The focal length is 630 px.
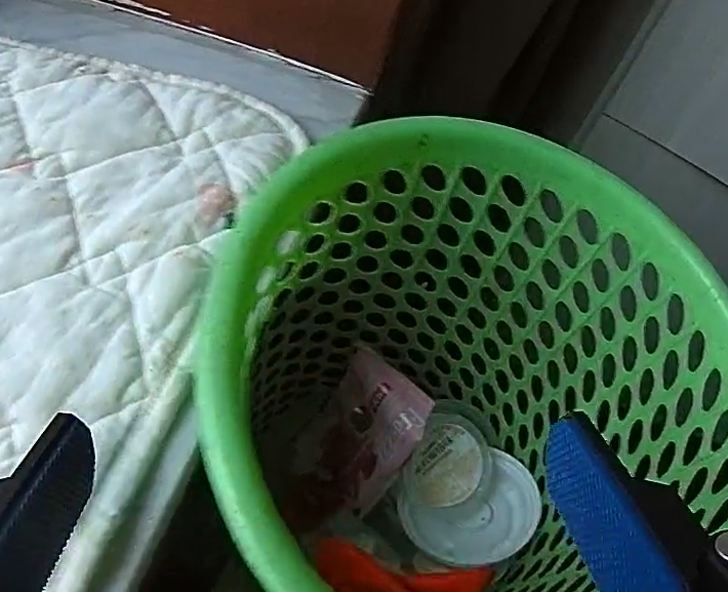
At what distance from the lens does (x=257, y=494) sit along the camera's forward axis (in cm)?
18.0

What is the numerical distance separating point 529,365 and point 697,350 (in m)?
0.125

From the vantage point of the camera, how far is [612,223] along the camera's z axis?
32.2 cm

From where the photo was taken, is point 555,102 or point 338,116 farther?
point 555,102

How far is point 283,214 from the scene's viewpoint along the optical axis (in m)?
0.249

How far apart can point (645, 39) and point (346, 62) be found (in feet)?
1.064

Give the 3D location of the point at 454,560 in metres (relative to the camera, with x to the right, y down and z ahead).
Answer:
(0.060, 0.170, 0.379)

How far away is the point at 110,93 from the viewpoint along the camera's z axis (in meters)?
0.327

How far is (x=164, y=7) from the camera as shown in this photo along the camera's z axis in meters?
0.383

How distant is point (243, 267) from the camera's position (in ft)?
0.731

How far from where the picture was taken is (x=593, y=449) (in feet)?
0.338

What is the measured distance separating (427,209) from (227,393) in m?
0.176

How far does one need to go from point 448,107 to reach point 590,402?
0.494 meters

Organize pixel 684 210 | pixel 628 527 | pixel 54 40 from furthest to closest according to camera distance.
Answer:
1. pixel 684 210
2. pixel 54 40
3. pixel 628 527

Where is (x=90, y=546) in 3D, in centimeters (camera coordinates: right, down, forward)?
(-9.7, 9.3, 20.1)

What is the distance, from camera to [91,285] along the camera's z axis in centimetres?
26.3

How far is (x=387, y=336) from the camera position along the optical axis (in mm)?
419

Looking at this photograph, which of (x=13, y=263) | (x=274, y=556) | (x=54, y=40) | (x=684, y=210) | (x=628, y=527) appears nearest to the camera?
(x=628, y=527)

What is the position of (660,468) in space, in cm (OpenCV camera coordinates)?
(16.5, 9.7, 31.4)

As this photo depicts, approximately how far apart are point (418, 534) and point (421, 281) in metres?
0.162

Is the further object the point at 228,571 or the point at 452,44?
the point at 452,44

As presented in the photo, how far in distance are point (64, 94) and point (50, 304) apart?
0.141 metres

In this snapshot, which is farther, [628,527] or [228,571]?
[228,571]
